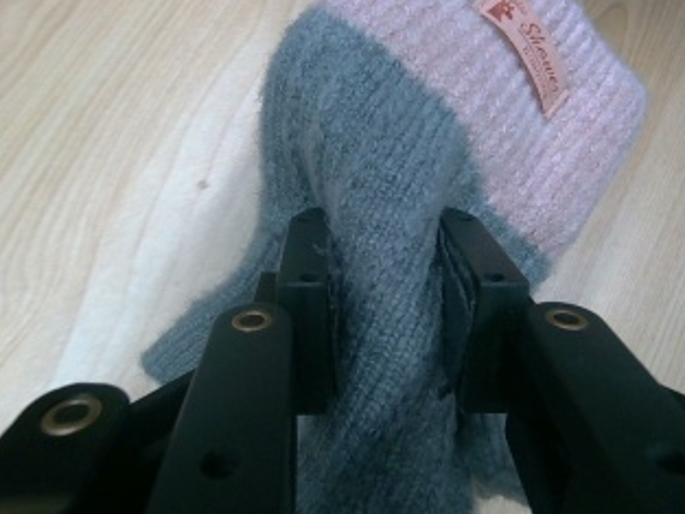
Input: For the surface at (x=664, y=49) and the surface at (x=241, y=344), whose distance to the camera is larger?
Output: the surface at (x=664, y=49)
Input: Estimate depth: the surface at (x=622, y=42). [mm]
Output: 206 mm
Input: From where this photo was taken, how far away is the surface at (x=465, y=84) (mm)?
Output: 100 mm
Input: Find the distance between the surface at (x=519, y=36) and the surface at (x=42, y=134). [mm]
Output: 190 mm
Input: Checking: how far is the surface at (x=519, y=36) from my camera right now (mm)?
Output: 103 mm
Input: Say the depth of the surface at (x=42, y=134). [mm]
Output: 197 mm
Input: How far is the surface at (x=241, y=344) away from the surface at (x=465, y=84) (mm)?
Output: 71 mm
